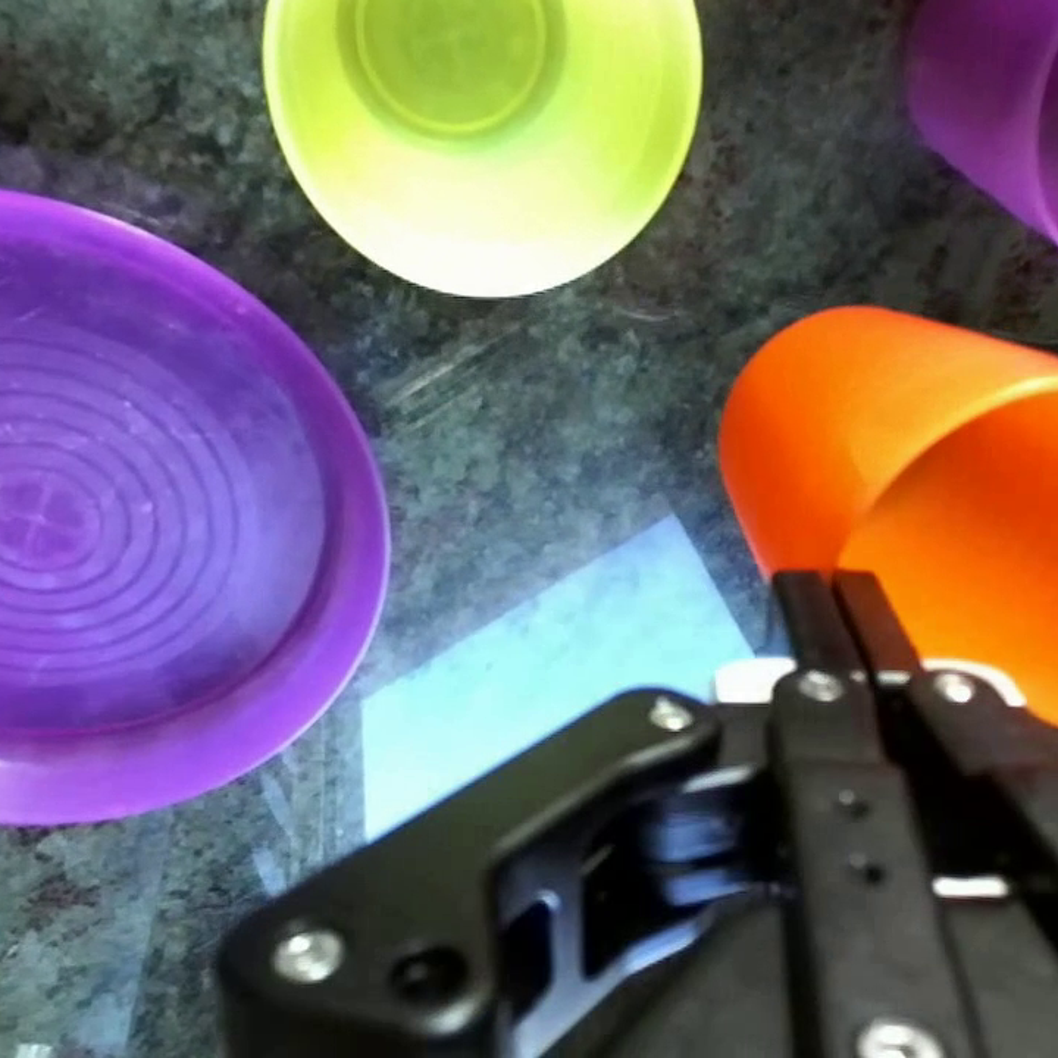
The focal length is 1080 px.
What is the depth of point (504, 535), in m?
0.33
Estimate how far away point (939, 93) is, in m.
0.27
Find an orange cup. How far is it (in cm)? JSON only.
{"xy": [836, 420], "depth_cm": 18.4}
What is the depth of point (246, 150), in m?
0.26
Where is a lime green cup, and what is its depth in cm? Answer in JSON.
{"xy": [482, 191], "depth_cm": 25.4}
